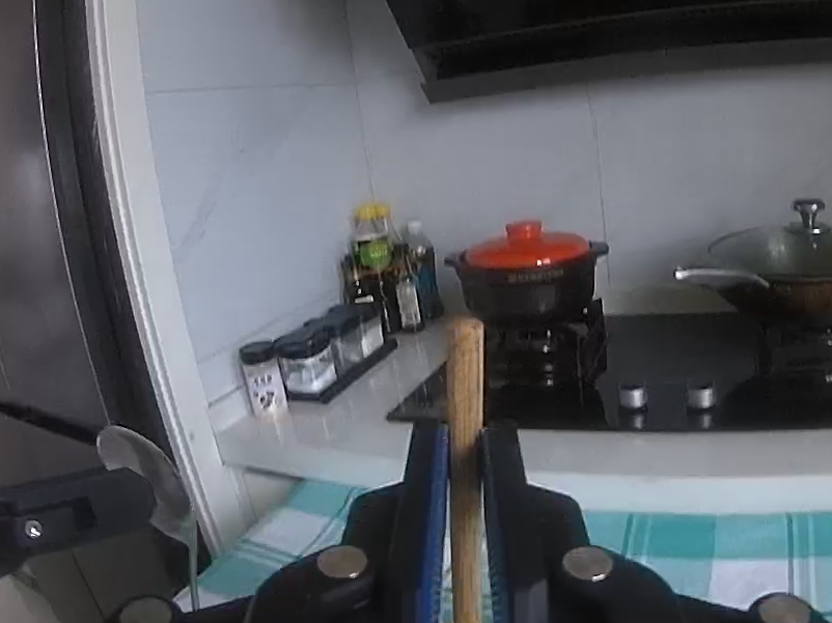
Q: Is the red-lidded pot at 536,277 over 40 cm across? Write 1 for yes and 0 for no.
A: 0
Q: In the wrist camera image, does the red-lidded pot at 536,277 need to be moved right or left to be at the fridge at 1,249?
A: Left.
